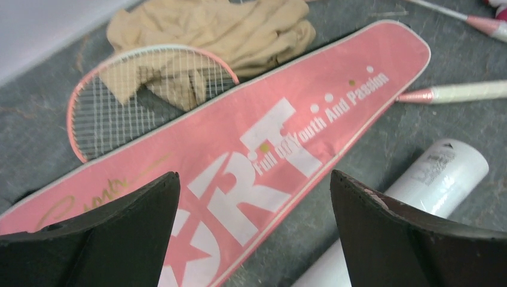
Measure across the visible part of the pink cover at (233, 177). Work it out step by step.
Physical size ≈ 18.4 cm
Opposite edges: (198, 108), (264, 238)
Size in pixels = sqrt((264 - 198)^2 + (238 - 108)^2) = 146 px
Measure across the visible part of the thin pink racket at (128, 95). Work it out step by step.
Physical size ≈ 21.8 cm
Opposite edges: (68, 126), (211, 54)
Size in pixels = sqrt((211 - 68)^2 + (126 - 54)^2) = 160 px
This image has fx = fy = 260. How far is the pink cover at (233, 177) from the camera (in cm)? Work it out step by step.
Depth = focal length * physical size / size in pixels = 260 * 18.4 / 146 = 32.8 cm
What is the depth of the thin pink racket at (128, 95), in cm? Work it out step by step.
Depth = focal length * physical size / size in pixels = 260 * 21.8 / 160 = 35.4 cm
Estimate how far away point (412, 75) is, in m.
0.359
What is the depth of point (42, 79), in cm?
40.2
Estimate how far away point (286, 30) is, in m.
0.388
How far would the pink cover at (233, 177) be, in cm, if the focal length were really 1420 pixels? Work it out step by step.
Depth = focal length * physical size / size in pixels = 1420 * 18.4 / 146 = 179.0 cm
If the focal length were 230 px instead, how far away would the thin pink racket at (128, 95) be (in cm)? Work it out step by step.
Depth = focal length * physical size / size in pixels = 230 * 21.8 / 160 = 31.3 cm
